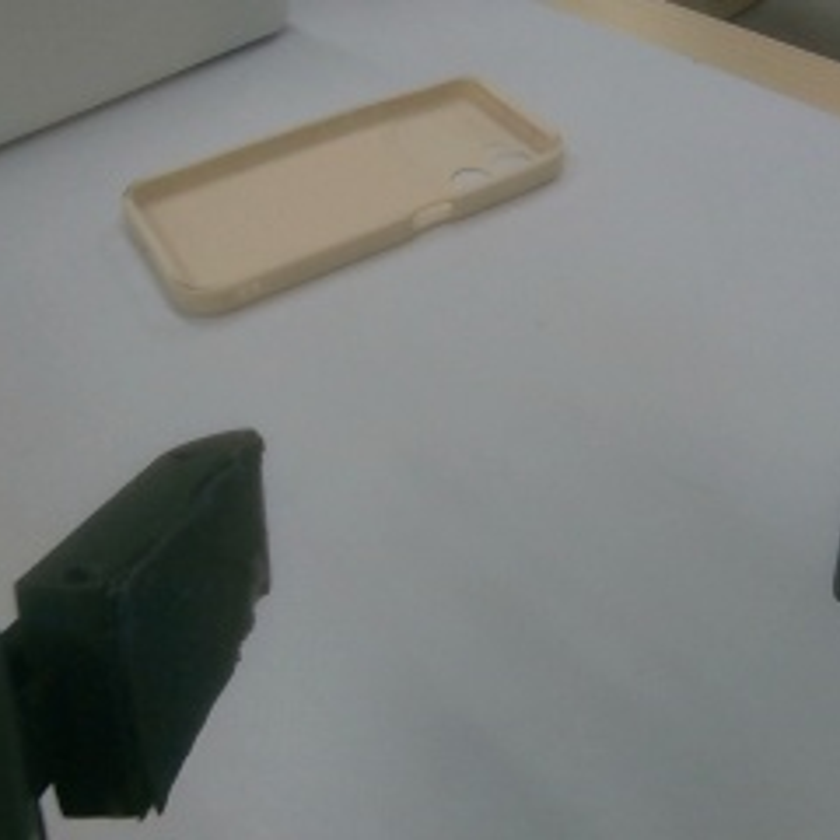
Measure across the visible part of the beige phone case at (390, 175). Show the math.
Physical size ~ 17.1 cm
Opposite edges: (148, 258), (536, 126)
Size in the image = sqrt((536 - 148)**2 + (258 - 126)**2) = 410 px
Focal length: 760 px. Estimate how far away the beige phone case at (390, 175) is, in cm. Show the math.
Distance = focal length * physical size / size in the image = 760 * 17.1 / 410 = 31.7 cm
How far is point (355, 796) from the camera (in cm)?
17.2
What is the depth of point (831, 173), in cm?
32.6
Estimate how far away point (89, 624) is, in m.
0.064
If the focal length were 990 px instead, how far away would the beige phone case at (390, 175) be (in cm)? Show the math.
Distance = focal length * physical size / size in the image = 990 * 17.1 / 410 = 41.3 cm
